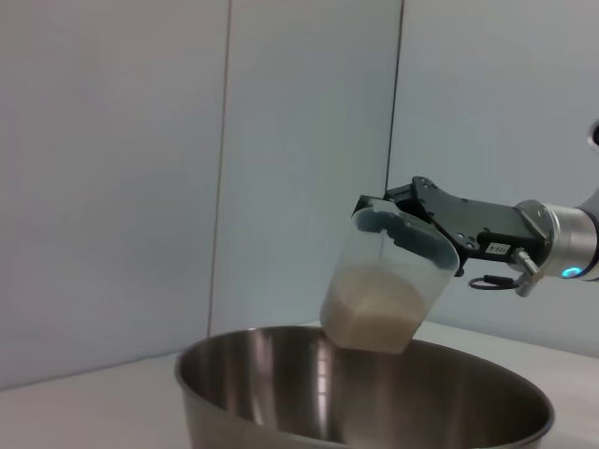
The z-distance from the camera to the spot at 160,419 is 475 millimeters.
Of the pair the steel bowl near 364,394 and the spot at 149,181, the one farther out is the spot at 149,181.
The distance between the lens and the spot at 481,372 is 390 millimeters.
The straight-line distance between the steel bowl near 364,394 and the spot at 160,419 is 172 millimeters.
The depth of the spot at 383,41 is 939 millimeters.
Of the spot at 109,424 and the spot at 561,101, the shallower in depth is the spot at 109,424.
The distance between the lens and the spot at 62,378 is 552 millimeters.
